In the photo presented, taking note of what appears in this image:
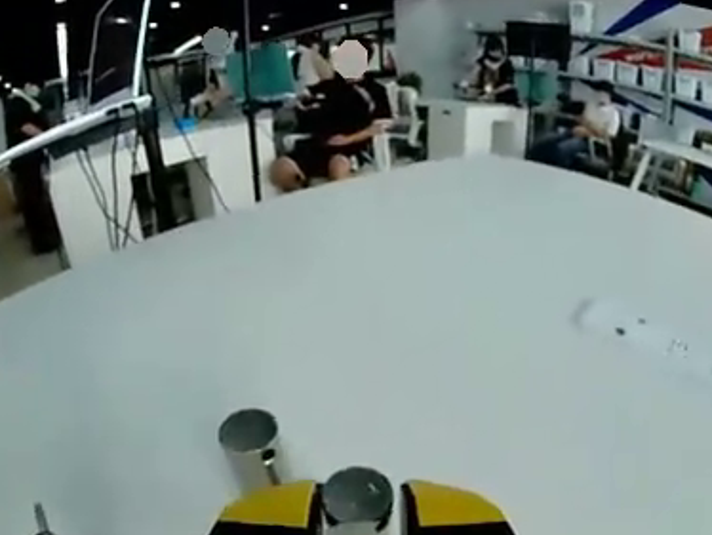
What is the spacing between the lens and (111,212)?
1646 mm

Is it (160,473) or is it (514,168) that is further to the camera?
(514,168)

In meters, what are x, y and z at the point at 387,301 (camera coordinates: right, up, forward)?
(0.024, -0.026, 0.308)

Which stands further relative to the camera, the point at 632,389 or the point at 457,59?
the point at 457,59

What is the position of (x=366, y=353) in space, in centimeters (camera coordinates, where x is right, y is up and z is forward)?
(0.7, -5.4, 25.2)

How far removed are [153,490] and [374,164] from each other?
2.21m

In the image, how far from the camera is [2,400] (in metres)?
0.20

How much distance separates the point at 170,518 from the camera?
140mm

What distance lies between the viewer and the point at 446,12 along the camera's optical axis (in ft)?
15.68

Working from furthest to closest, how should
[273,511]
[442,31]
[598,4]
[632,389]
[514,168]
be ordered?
[442,31]
[598,4]
[514,168]
[632,389]
[273,511]

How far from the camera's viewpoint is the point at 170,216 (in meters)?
0.76

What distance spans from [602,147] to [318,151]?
2.92 m

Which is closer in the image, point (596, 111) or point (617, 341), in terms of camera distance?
point (617, 341)

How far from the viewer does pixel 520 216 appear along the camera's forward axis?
19.55 inches

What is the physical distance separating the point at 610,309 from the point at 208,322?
1.060 ft

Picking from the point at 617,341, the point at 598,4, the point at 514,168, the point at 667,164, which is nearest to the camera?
the point at 617,341

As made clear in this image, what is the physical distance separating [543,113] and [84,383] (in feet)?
14.55

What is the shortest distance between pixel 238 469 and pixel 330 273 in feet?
0.83

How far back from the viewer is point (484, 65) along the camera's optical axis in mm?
3920

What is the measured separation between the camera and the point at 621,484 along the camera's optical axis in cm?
14.5

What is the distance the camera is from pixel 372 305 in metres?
0.30

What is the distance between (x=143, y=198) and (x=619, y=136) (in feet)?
13.33

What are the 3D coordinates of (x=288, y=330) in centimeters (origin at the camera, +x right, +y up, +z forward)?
(-4.7, -4.3, 27.6)
